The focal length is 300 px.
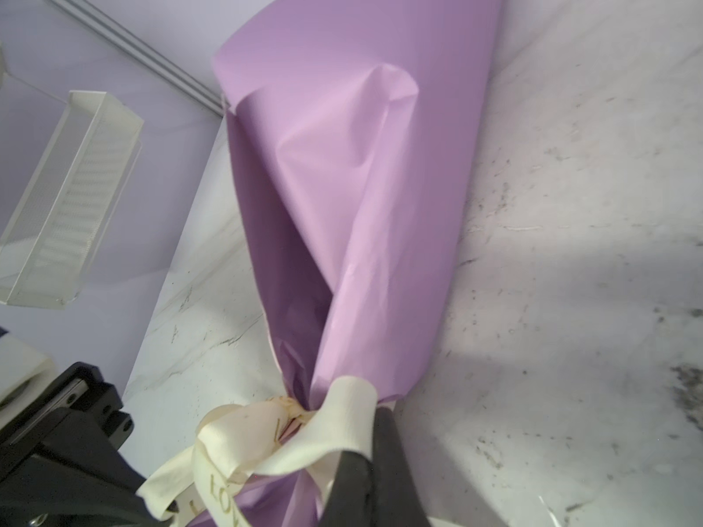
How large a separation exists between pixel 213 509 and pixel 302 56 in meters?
0.172

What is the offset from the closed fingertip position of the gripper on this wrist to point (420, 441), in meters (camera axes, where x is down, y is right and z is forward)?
(0.047, 0.035, 0.074)

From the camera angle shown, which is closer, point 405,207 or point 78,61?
point 405,207

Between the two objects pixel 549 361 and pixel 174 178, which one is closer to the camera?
pixel 549 361

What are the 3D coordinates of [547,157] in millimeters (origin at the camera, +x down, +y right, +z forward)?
(-58, 113, 163)

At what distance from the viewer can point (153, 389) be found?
496 mm

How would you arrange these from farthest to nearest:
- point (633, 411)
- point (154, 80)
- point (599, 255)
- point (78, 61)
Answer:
1. point (154, 80)
2. point (78, 61)
3. point (599, 255)
4. point (633, 411)

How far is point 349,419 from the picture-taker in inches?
3.34

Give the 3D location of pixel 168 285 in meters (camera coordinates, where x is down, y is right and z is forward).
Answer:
(0.040, -0.362, 0.612)

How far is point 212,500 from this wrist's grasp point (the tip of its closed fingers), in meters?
0.070

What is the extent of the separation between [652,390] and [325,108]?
16.7cm

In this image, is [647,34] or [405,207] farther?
[647,34]

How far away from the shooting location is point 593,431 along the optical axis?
0.392ft

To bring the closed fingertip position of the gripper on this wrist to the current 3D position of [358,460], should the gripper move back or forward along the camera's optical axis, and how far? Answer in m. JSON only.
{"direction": "back", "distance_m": 0.023}

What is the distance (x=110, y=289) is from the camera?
63.1 centimetres

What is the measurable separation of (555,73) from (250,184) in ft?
0.628

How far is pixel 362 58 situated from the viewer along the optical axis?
11.5 cm

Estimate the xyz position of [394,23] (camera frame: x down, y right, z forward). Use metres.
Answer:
(-0.093, 0.018, 0.119)

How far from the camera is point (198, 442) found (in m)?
0.127

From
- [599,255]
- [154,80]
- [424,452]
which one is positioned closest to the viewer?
[599,255]

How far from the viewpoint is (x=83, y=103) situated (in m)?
0.529

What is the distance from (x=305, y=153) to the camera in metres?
0.132

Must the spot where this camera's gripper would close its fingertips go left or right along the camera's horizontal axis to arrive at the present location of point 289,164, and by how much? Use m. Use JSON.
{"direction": "left", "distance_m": 0.032}

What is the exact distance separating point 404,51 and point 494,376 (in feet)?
0.487

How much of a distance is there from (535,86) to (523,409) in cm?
18.0

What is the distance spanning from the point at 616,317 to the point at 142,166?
2.621ft

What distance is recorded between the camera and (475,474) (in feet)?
0.478
